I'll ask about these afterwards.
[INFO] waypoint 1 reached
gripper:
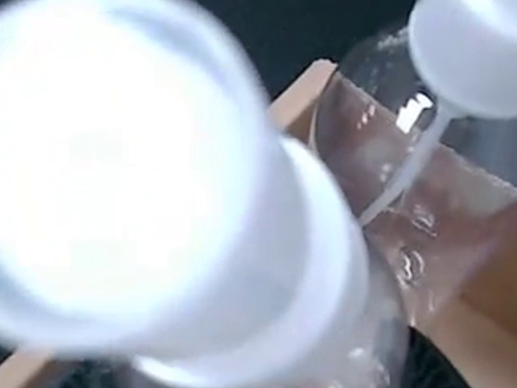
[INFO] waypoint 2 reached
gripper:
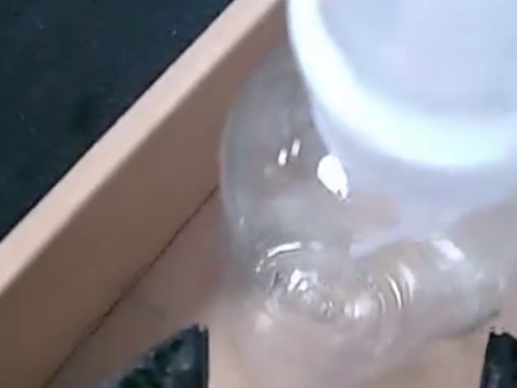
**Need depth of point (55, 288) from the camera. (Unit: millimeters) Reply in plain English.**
130 millimetres.

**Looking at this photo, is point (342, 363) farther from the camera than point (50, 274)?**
yes

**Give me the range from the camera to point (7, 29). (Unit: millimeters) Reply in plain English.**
Estimated at 183 millimetres.

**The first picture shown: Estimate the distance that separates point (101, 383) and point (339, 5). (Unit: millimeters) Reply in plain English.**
Around 144 millimetres.

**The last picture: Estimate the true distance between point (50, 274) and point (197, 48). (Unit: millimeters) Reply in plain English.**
Roughly 46 millimetres in a straight line.

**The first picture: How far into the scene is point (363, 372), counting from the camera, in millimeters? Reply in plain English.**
Approximately 100 millimetres.

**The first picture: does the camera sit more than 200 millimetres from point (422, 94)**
no

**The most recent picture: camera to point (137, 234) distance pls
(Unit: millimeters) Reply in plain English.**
About 147 millimetres.

